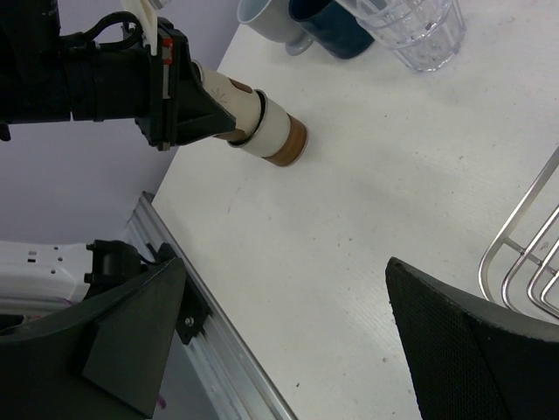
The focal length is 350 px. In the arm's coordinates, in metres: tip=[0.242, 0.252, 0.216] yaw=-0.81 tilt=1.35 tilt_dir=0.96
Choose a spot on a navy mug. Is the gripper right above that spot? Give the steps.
Navy mug: at (323, 17)
Going straight down, the gripper lands at: (449, 305)
Gap right in the picture ≈ -0.049 m
Gap up in the picture ≈ 0.306 m
Picture right, in the arm's axes = (cos(yaw), sin(yaw)) = (cos(-0.81), sin(-0.81)) = (0.689, -0.724)
Picture up, in the arm's axes = (-sin(yaw), cos(yaw)) = (0.724, 0.689)
Move = gap right · picture right + gap up · picture up = -0.049 · (0.689, -0.724) + 0.306 · (0.724, 0.689) = (0.188, 0.246) m
New position = tip + move = (0.242, 0.252) + (0.188, 0.246) = (0.430, 0.498) m
Length of the move = √(0.188² + 0.246²) = 0.310 m
Lined up (within 0.02 m)? 0.310 ≥ 0.02, so no
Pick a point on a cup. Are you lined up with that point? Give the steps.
Cup: at (266, 17)
Going straight down, the gripper lands at: (449, 305)
Gap right in the picture ≈ -0.129 m
Gap up in the picture ≈ 0.370 m
Picture right, in the arm's axes = (cos(yaw), sin(yaw)) = (cos(-0.81), sin(-0.81)) = (0.689, -0.724)
Picture up, in the arm's axes = (-sin(yaw), cos(yaw)) = (0.724, 0.689)
Move = gap right · picture right + gap up · picture up = -0.129 · (0.689, -0.724) + 0.370 · (0.724, 0.689) = (0.179, 0.348) m
New position = tip + move = (0.242, 0.252) + (0.179, 0.348) = (0.421, 0.600) m
Length of the move = √(0.179² + 0.348²) = 0.391 m
Lined up (within 0.02 m)? 0.391 ≥ 0.02, so no
